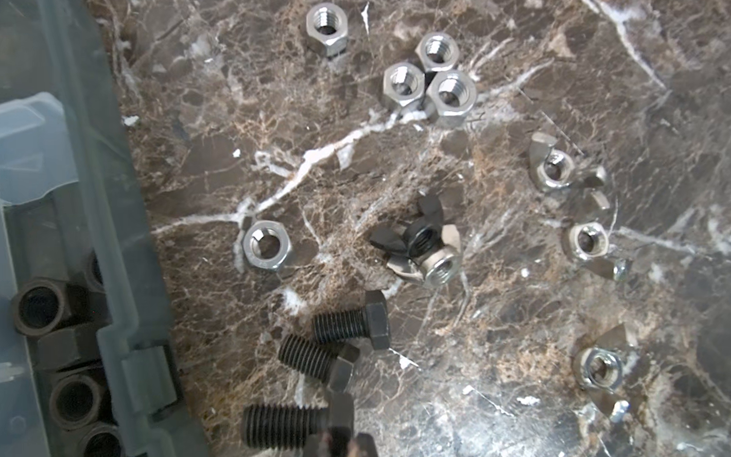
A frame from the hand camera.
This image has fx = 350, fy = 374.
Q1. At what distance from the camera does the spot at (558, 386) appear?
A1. It's about 0.167 meters away.

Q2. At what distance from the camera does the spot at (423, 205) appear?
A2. It's about 0.173 meters away.

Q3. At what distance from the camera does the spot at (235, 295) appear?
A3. It's about 0.159 meters away.

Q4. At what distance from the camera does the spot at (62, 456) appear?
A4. It's about 0.130 meters away.

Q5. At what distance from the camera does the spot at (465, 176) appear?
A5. It's about 0.187 meters away.

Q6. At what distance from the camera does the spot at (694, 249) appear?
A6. It's about 0.193 meters away.

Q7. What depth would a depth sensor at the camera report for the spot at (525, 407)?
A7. Estimated at 0.163 meters.

